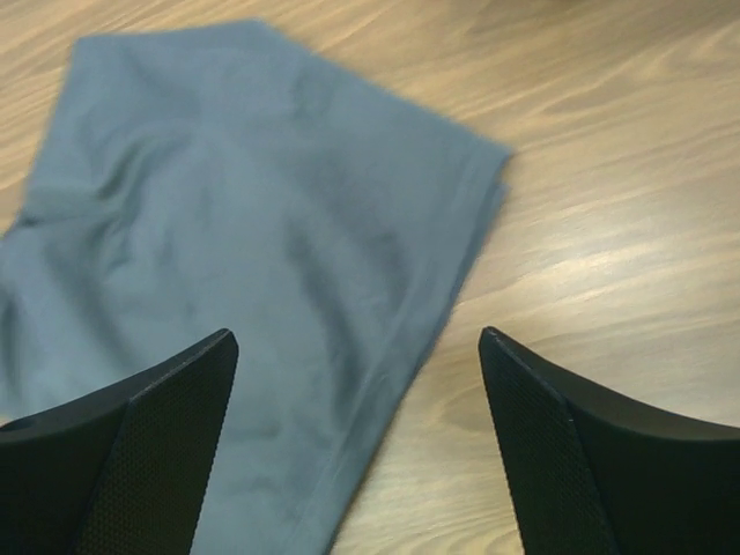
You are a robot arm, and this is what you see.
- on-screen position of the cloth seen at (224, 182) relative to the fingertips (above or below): above
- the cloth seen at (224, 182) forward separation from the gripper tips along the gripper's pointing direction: 15 centimeters
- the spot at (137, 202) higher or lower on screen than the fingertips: higher
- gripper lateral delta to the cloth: 9 centimeters left
